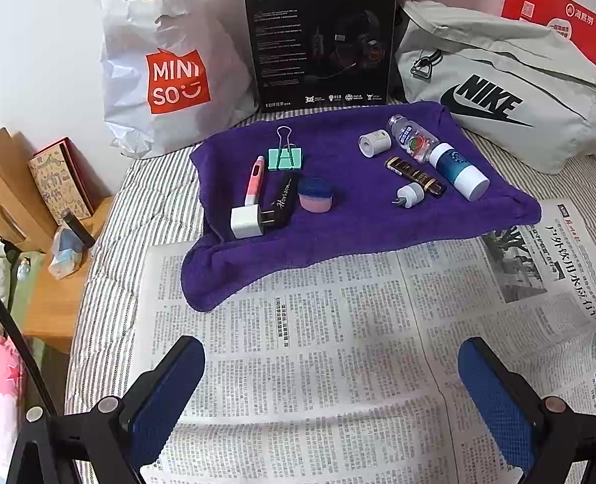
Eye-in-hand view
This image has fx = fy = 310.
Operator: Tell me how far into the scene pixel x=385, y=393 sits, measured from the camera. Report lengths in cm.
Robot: Approximately 21.5 centimeters.
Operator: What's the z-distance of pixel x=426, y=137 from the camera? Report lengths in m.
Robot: Looks like 0.342 meters.
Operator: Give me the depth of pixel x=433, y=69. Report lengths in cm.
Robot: The depth is 38.2 centimeters.
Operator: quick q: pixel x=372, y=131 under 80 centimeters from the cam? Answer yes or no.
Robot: Yes.
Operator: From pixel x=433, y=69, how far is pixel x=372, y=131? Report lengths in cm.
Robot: Estimated: 14.9 centimeters.
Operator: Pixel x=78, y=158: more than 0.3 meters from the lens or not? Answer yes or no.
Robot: Yes.
